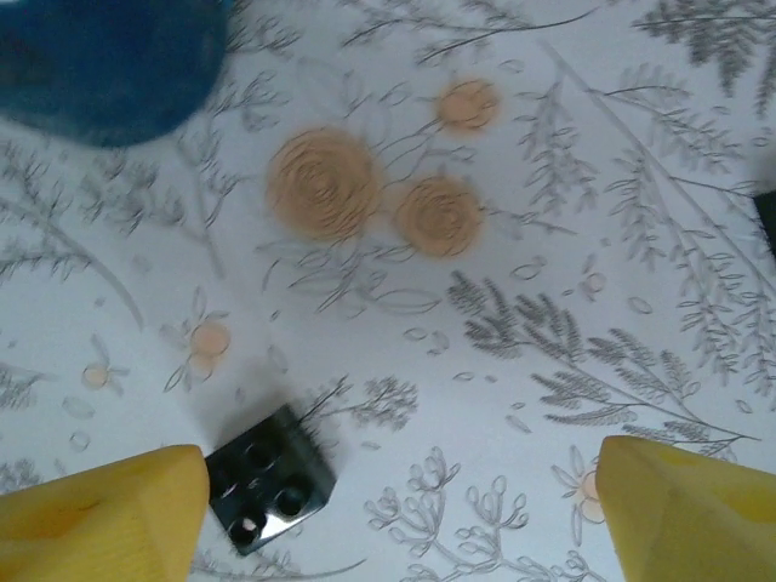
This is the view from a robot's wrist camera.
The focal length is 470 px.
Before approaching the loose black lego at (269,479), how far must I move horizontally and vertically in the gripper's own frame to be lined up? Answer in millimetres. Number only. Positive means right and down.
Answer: -38, 39
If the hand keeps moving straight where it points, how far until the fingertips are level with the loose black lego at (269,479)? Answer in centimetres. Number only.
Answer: 3.1
